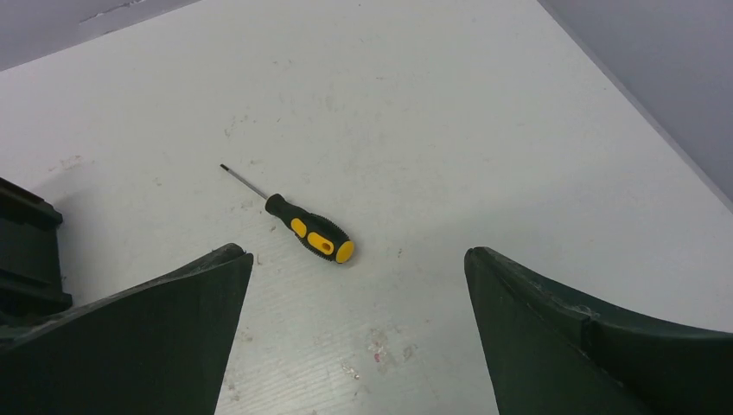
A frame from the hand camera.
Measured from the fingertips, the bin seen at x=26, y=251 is 30.1 cm away.
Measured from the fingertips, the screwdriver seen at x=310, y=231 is 12.7 cm away.
